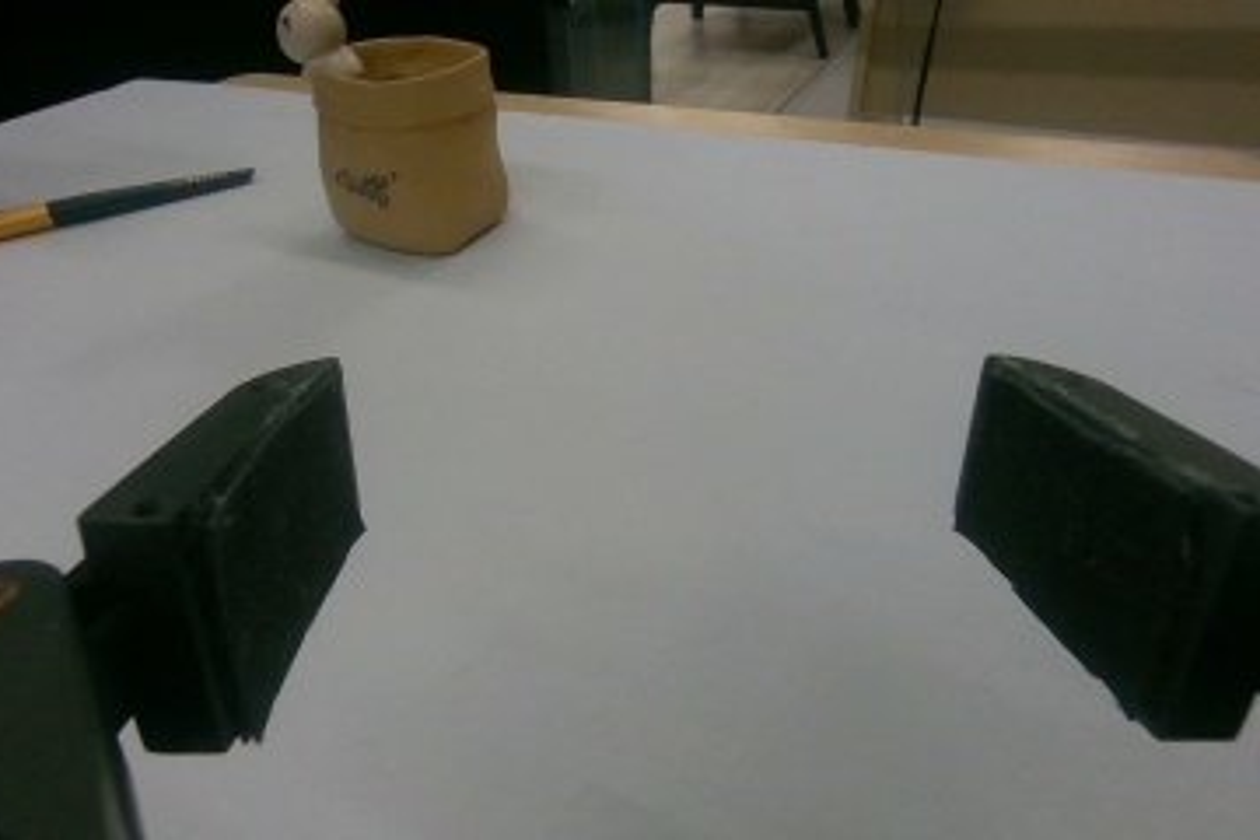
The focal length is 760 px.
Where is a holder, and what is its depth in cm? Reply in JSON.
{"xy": [404, 145], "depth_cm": 31.3}
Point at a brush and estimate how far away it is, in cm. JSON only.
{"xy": [57, 211], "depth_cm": 39.5}
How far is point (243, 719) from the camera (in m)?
0.073
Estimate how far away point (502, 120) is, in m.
0.493
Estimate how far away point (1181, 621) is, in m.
0.072
